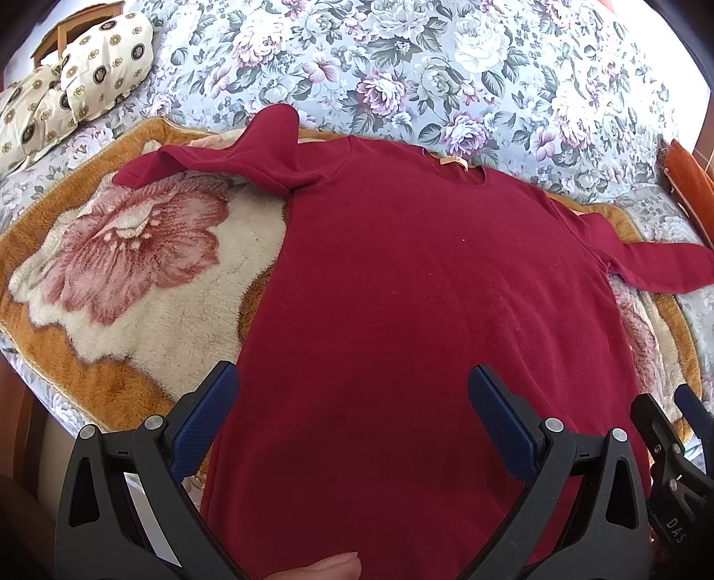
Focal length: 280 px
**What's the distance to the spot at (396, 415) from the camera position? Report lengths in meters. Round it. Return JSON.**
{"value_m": 0.14}

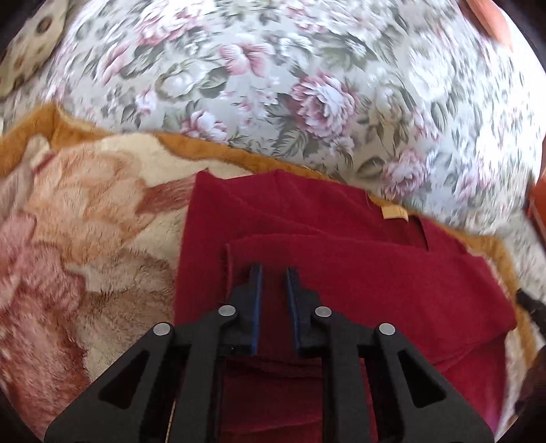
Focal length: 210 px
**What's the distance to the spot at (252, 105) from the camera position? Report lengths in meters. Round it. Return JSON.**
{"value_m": 0.22}

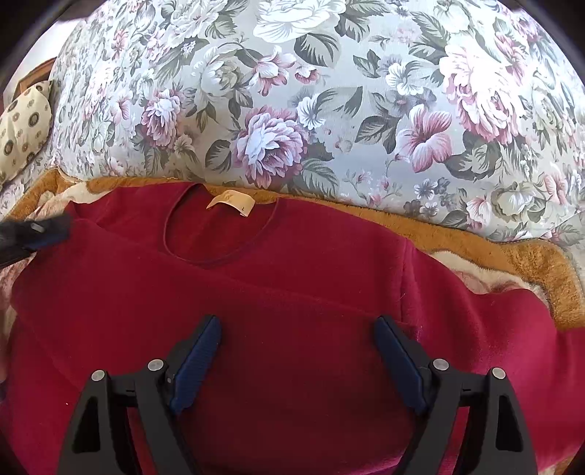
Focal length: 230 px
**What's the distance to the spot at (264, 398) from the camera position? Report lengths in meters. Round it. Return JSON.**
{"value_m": 0.09}

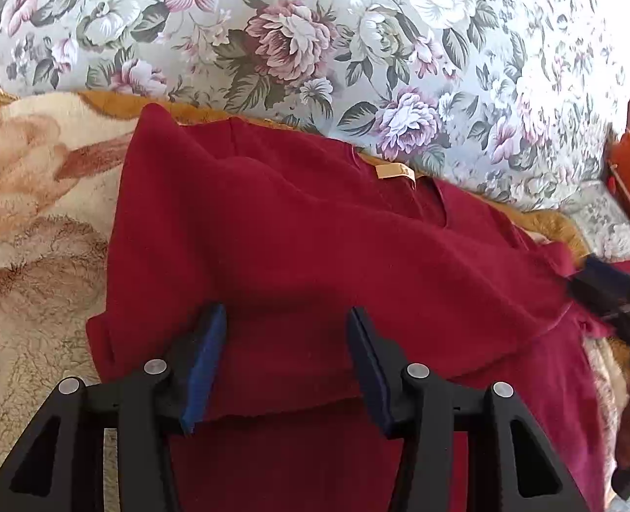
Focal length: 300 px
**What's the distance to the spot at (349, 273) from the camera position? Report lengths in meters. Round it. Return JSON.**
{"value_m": 0.15}

